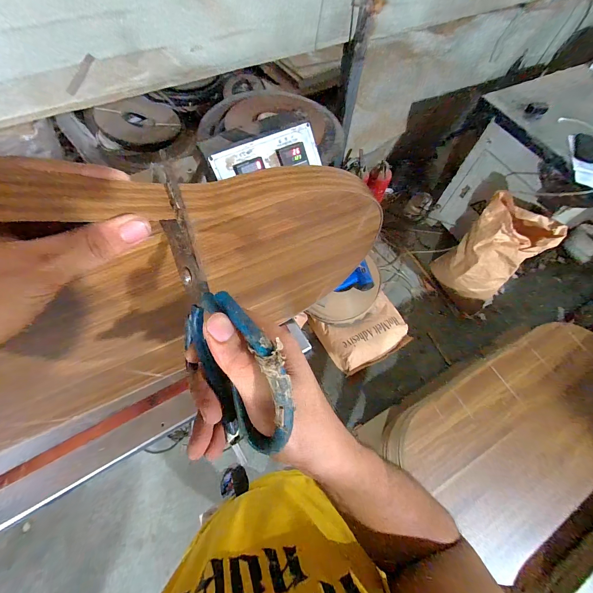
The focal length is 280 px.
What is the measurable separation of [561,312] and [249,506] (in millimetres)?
2006

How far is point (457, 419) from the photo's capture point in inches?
40.56

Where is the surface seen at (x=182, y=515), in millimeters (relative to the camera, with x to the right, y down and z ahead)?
(-499, 965, 1218)

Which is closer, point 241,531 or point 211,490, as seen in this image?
point 241,531

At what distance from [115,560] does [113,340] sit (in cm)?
142.0

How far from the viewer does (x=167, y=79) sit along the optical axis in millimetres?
977

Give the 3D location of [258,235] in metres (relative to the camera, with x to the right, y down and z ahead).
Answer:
(-0.040, -0.063, 0.285)

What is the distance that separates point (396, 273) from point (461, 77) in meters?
1.188

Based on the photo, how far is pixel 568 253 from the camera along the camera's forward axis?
74.71 inches

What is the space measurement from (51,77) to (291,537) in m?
1.329

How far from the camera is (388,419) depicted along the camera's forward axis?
4.265 feet

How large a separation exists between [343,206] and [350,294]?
1.078 meters

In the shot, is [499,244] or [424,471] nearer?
[424,471]

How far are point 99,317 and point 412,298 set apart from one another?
1.779m

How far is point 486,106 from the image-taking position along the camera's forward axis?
4.487ft

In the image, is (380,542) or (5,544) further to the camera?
(5,544)

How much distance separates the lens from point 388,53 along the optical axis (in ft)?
4.335

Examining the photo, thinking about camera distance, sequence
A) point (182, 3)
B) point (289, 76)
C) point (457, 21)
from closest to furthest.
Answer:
point (182, 3)
point (457, 21)
point (289, 76)

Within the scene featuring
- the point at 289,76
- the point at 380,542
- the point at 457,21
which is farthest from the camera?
the point at 289,76

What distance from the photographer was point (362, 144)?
170.6 cm

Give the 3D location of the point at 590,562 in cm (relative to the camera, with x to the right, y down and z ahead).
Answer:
(90.4, 81.9, 85.1)

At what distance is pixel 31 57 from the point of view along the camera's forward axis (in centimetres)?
81.4

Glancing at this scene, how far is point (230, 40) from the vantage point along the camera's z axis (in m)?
1.000
